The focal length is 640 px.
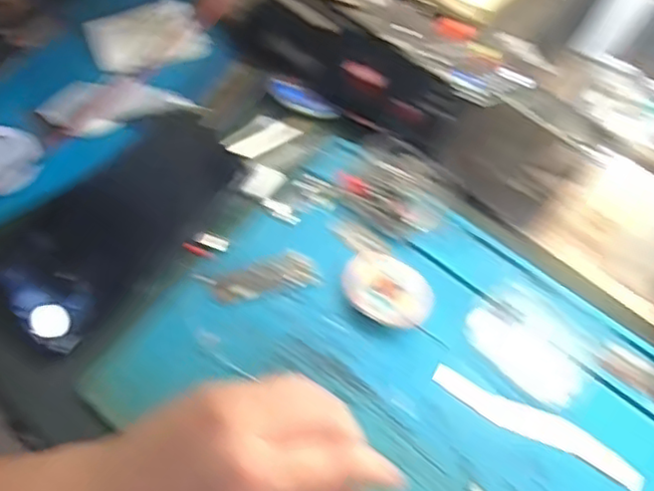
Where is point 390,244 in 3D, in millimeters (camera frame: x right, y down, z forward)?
(38, -2, 414)

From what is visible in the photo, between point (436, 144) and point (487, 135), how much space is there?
0.107 ft

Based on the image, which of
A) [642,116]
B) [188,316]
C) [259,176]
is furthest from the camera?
[642,116]

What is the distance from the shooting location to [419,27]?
0.403 metres

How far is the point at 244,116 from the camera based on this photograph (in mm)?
447

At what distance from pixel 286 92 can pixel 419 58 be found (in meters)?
0.103

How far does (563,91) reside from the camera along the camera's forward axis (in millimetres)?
520

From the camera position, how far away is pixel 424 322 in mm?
394

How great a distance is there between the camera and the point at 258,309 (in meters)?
0.380

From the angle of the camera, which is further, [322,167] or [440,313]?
[322,167]

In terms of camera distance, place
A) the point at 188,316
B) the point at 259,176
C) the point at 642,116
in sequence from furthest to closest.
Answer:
the point at 642,116, the point at 259,176, the point at 188,316

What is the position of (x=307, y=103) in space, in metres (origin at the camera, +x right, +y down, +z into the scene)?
(-0.016, -0.103, 0.455)

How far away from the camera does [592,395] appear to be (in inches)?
15.72

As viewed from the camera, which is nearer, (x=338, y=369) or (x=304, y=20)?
(x=338, y=369)

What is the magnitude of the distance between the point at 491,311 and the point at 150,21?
1.027 feet

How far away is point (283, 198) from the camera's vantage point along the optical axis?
0.423m

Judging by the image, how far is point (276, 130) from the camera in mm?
448

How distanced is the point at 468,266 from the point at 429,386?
8.3cm

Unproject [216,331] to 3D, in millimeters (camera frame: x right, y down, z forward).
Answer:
(-65, 49, 368)

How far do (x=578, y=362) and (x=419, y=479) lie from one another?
0.123 m

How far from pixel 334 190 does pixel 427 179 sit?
0.208ft

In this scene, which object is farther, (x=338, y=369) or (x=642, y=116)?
(x=642, y=116)

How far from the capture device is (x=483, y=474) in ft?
1.205
